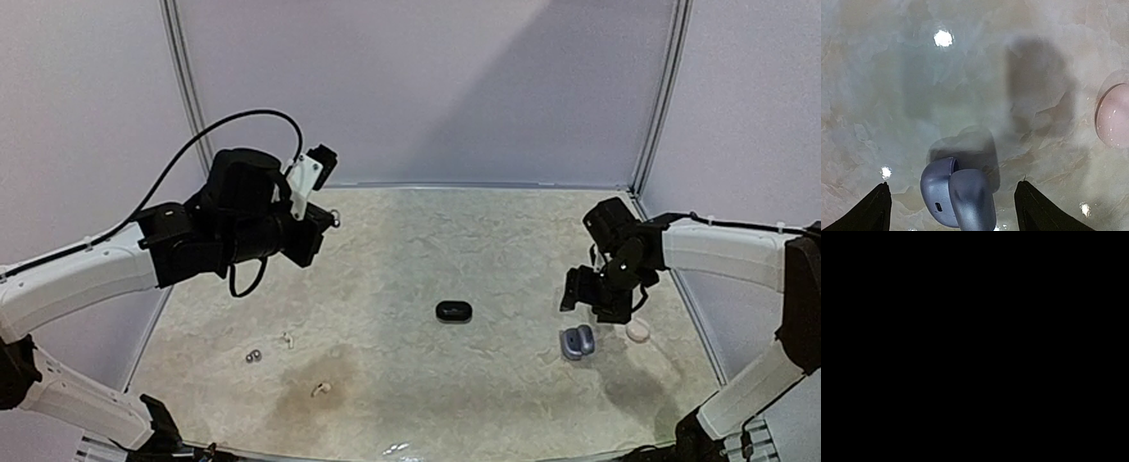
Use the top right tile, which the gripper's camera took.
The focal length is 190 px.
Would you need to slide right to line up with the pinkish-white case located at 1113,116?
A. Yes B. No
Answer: A
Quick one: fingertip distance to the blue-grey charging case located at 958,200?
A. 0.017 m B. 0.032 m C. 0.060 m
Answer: A
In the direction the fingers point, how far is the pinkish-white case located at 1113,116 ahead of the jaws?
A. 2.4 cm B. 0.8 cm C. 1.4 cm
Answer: A
